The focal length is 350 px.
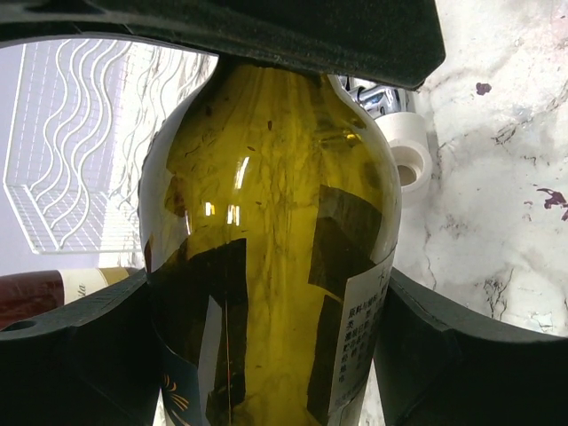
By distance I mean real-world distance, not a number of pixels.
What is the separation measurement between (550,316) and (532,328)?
0.039ft

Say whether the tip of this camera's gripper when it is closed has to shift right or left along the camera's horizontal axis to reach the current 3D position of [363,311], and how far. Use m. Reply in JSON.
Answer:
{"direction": "right", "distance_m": 0.025}

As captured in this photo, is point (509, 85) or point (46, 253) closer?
point (509, 85)

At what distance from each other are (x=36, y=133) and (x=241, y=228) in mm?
586

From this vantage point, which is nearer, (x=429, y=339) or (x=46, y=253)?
(x=429, y=339)

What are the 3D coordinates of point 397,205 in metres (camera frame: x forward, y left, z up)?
(0.090, -0.028, 0.003)

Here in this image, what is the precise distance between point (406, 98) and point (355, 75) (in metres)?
0.18

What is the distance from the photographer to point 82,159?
56.0 centimetres

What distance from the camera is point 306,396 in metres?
0.09

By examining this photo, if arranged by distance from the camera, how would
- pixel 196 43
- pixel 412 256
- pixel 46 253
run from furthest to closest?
pixel 46 253 > pixel 412 256 > pixel 196 43

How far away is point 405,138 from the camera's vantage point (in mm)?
208

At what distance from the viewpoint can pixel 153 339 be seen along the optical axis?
104 mm

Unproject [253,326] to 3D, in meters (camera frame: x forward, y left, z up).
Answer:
(0.075, 0.007, -0.024)

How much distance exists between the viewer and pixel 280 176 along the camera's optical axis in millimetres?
70

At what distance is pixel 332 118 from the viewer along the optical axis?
0.08m

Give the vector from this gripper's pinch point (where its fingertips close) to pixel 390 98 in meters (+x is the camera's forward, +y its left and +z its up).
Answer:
(0.083, -0.076, 0.099)

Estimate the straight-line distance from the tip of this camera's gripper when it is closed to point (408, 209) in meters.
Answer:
0.13

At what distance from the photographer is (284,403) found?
0.09 metres

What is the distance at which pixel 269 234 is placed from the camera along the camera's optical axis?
70mm

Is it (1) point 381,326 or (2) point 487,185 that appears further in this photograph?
(2) point 487,185

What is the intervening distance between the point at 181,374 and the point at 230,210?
47 millimetres

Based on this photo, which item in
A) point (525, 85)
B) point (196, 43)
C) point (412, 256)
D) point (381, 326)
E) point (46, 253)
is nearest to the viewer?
point (196, 43)

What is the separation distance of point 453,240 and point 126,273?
42.1 cm

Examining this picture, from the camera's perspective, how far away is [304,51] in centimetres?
6.8

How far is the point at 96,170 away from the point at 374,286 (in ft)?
2.01

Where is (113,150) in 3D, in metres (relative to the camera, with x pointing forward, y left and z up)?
(0.592, 0.298, 0.115)

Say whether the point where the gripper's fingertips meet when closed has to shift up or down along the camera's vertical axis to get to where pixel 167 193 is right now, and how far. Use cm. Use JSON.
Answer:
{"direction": "up", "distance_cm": 2.4}
